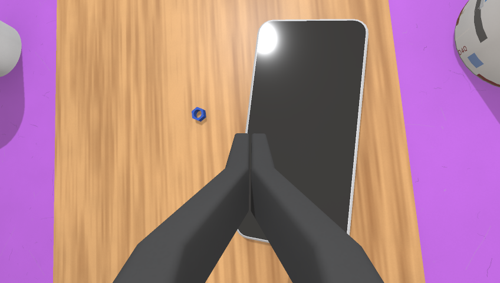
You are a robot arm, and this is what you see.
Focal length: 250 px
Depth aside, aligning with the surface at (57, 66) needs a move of 18 centimeters to the left and 1 centimeter up.
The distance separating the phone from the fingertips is 8 centimeters.
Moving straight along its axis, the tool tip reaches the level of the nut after 9 centimeters.
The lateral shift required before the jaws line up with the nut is 4 centimeters to the left.
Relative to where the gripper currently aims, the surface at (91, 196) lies 14 centimeters to the left and 9 centimeters down.
